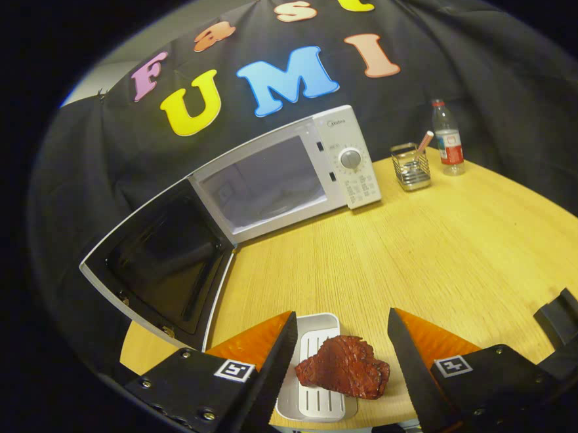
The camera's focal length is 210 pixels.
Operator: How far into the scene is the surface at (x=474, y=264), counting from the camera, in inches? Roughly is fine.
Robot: 8 in.
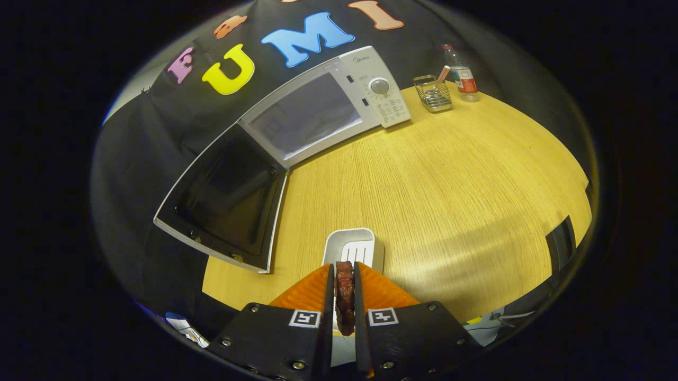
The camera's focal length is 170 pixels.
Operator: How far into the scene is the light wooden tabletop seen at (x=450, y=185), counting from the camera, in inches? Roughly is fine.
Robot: 9 in.
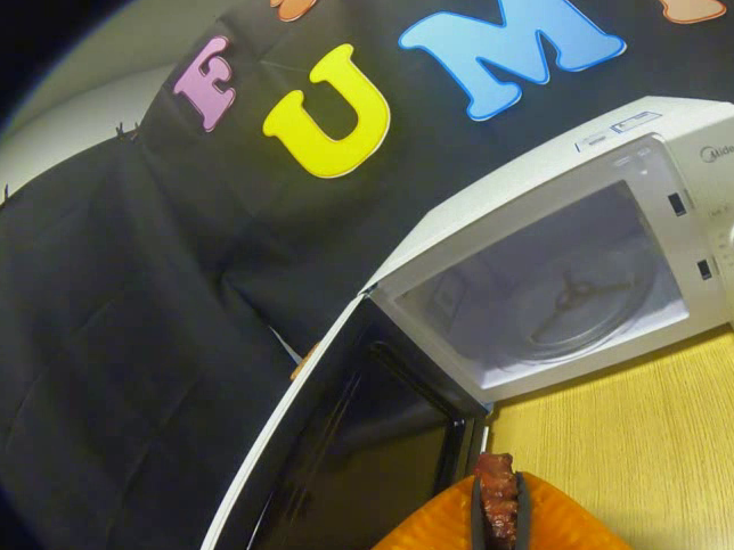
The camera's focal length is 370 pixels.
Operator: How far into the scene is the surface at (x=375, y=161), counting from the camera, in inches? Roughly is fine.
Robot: 30 in.
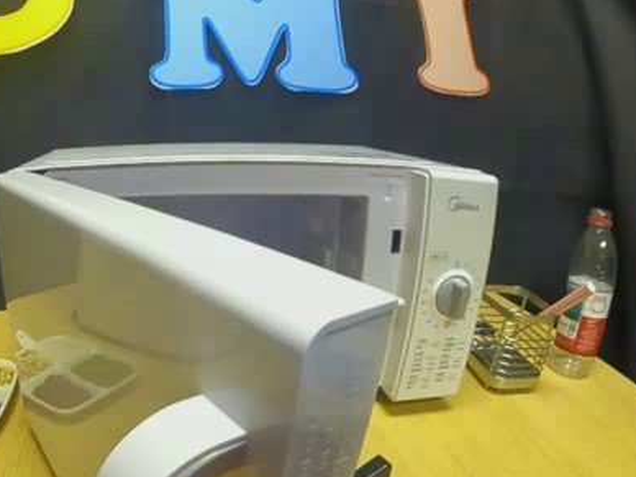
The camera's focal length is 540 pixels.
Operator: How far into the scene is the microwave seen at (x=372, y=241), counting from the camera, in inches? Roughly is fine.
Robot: 18 in.
